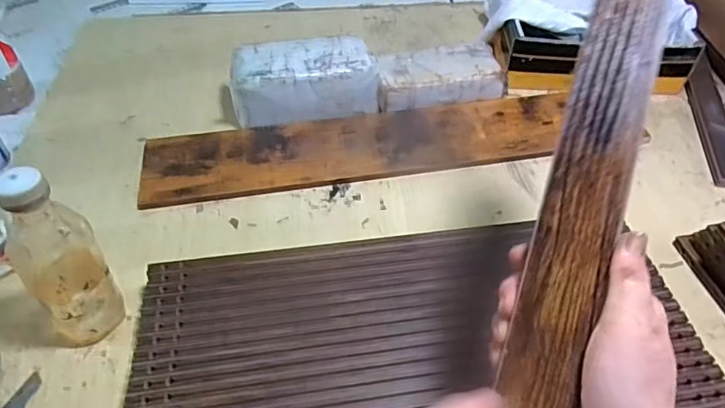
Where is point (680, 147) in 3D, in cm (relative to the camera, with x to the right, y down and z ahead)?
(49.3, -8.8, 81.8)

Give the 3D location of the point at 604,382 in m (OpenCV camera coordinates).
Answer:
(0.119, 0.088, 0.259)

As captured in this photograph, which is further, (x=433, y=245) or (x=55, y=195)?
(x=55, y=195)

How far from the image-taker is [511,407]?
28.4cm

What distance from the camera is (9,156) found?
780mm

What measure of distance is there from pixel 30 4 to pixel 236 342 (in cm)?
99.9

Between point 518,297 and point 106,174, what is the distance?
0.634 meters

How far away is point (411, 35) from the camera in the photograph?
1033 mm

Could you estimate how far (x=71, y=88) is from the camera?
2.864ft

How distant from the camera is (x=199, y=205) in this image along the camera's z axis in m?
0.705

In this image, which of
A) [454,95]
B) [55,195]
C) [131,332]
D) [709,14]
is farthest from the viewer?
[709,14]

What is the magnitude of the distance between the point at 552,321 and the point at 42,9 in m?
1.215

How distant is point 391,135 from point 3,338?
0.552 m

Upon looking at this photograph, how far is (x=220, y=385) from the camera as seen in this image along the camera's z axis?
49.1 cm

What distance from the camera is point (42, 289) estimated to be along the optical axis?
496 millimetres

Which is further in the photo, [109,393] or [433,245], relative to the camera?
[433,245]

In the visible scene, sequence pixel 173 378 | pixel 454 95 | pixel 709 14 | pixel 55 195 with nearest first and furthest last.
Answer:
1. pixel 173 378
2. pixel 55 195
3. pixel 454 95
4. pixel 709 14

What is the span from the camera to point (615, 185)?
301 millimetres

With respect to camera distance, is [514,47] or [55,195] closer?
[55,195]

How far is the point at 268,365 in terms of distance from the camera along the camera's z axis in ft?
1.655

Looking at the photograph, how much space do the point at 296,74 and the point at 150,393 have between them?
1.540ft

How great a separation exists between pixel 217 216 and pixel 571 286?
0.506m

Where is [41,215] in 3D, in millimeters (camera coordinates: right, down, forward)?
(-278, 10, 457)
